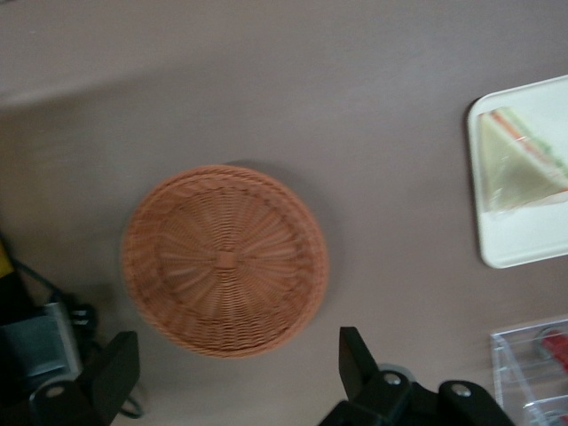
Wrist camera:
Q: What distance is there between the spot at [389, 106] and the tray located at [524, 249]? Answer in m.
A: 0.312 m.
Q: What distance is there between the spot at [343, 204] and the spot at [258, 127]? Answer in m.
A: 0.169 m.
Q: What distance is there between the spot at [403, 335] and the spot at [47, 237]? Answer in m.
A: 0.598 m.
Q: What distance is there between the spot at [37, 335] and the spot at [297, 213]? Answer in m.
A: 0.445 m.
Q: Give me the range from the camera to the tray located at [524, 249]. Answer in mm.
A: 537 mm.
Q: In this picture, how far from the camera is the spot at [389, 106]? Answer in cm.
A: 48.9 cm.
